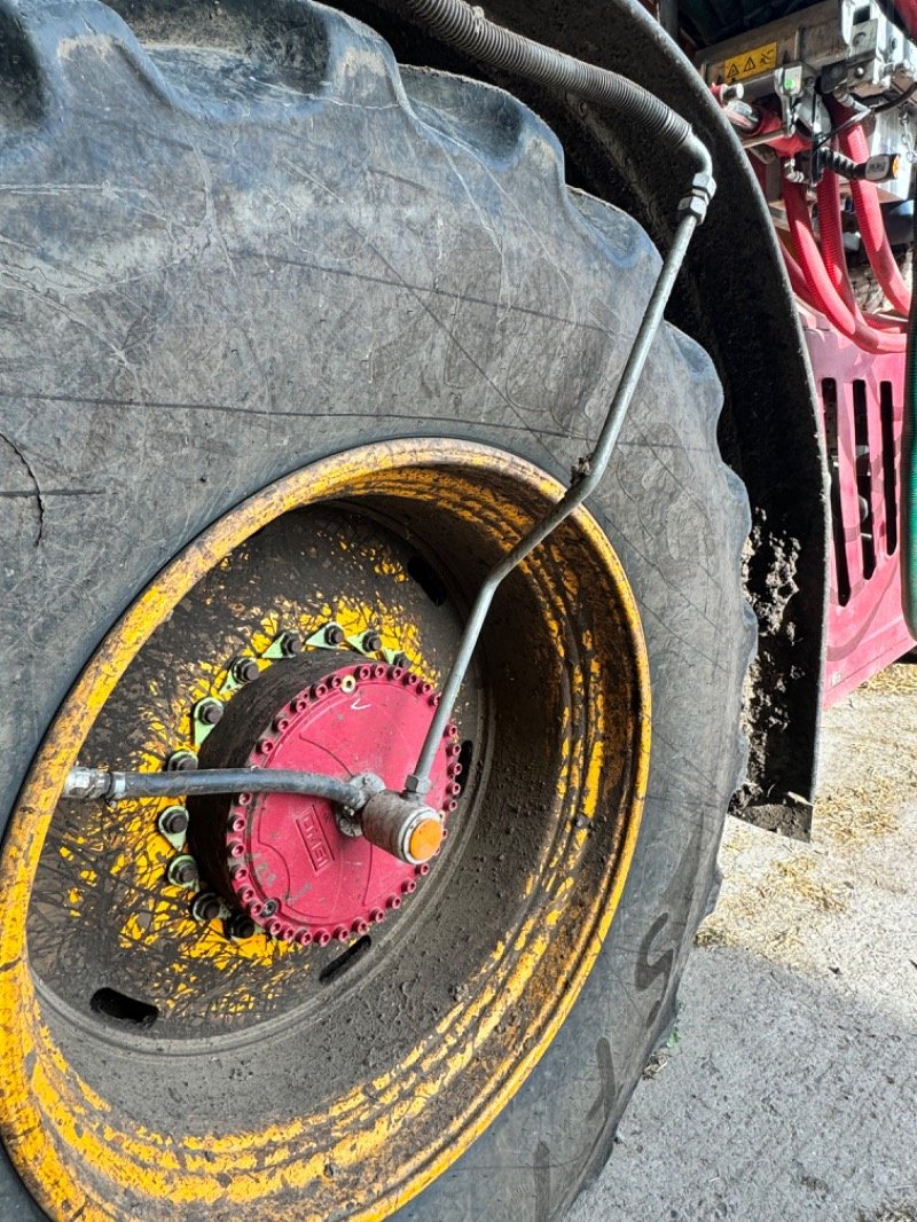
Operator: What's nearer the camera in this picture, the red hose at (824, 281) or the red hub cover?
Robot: The red hub cover.
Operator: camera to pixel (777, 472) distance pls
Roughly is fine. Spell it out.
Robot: Two hundred thirty-three centimetres.
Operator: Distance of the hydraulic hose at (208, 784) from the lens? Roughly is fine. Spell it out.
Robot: One hundred forty-nine centimetres.
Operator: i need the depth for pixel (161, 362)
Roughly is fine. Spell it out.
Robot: One hundred thirty centimetres.
